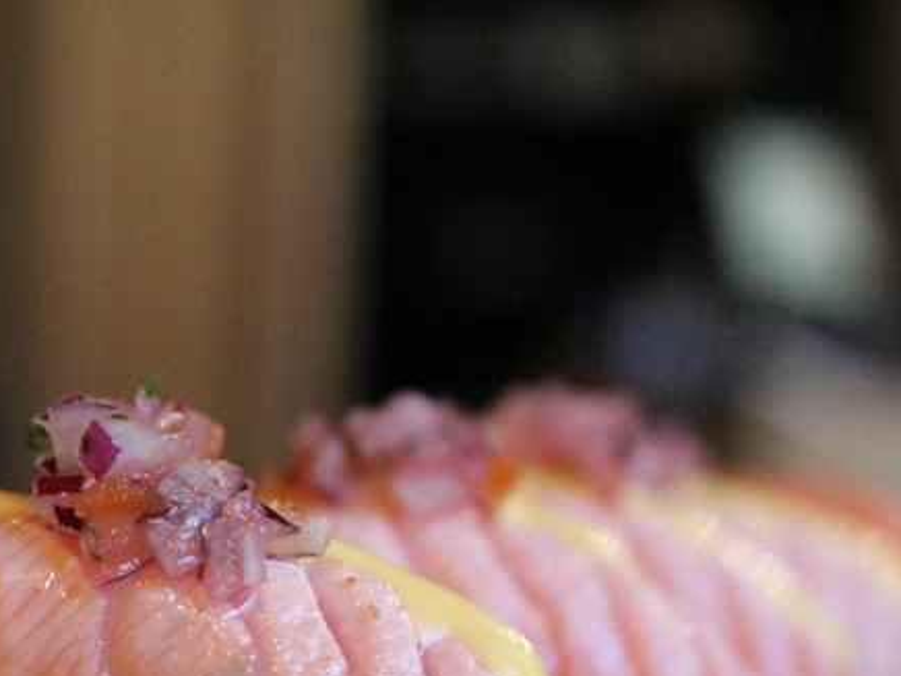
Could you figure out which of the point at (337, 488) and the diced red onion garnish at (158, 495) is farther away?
The point at (337, 488)
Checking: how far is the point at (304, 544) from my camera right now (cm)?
About 19.5 centimeters
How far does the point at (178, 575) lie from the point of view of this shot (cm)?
About 19.0 centimeters
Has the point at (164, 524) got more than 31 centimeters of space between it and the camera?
No
